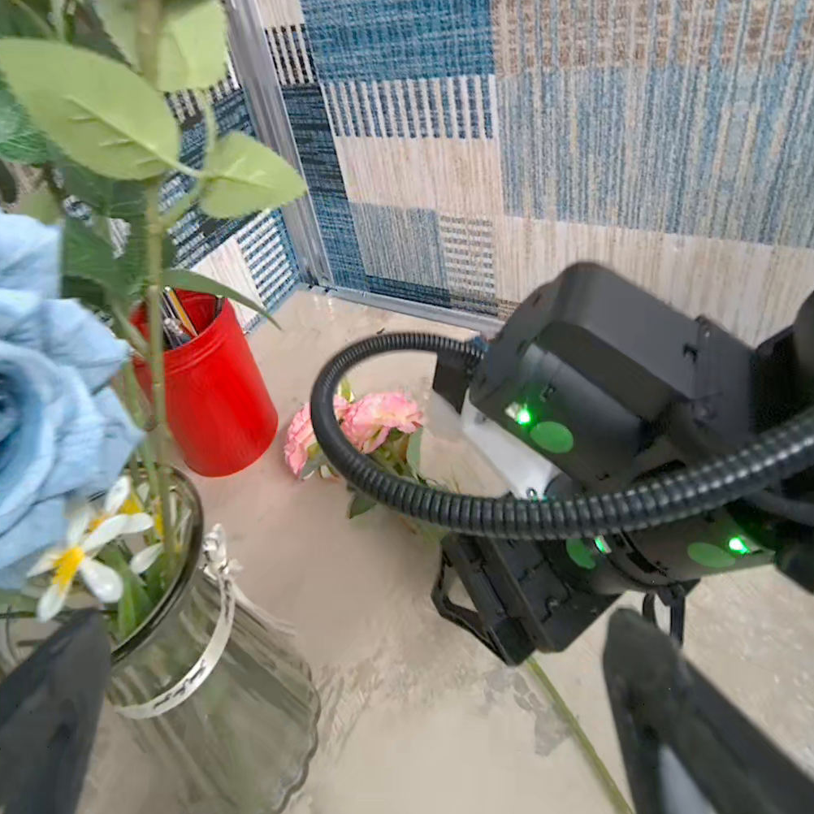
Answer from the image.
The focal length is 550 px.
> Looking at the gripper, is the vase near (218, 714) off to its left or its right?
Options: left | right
left
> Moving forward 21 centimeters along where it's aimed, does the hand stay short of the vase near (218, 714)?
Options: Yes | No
No
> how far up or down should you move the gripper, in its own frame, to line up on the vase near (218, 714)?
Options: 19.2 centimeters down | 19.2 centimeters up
19.2 centimeters down
